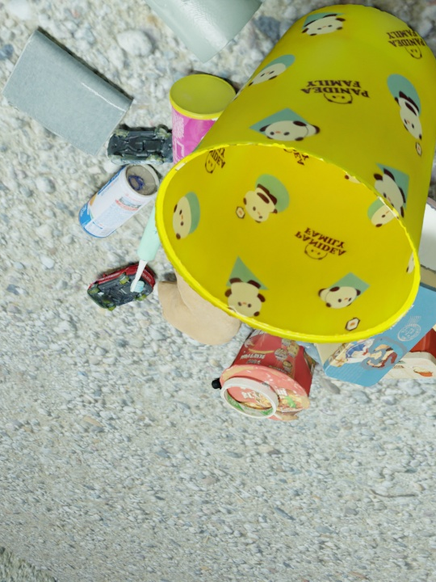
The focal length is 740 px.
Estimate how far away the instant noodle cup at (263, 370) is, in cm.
111.6
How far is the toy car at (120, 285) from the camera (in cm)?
113.2
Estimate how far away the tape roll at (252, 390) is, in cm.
108.7
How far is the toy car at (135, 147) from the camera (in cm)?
90.1
